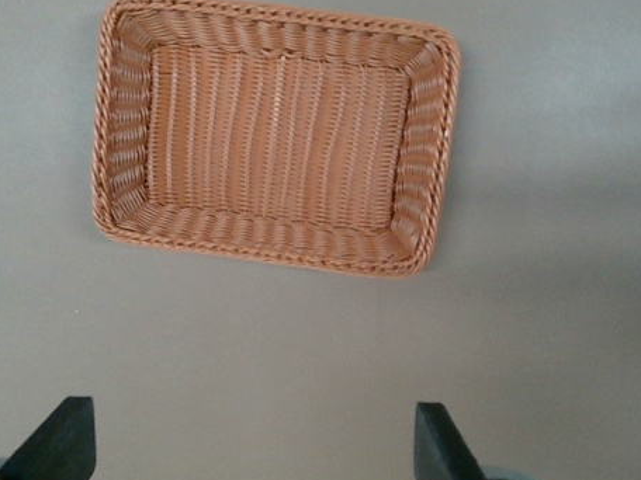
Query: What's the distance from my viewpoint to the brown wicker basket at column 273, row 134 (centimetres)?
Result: approx. 58.6 centimetres
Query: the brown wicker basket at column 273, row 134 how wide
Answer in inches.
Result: approx. 9.6 inches
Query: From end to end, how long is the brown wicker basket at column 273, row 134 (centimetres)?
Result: approx. 34.6 centimetres
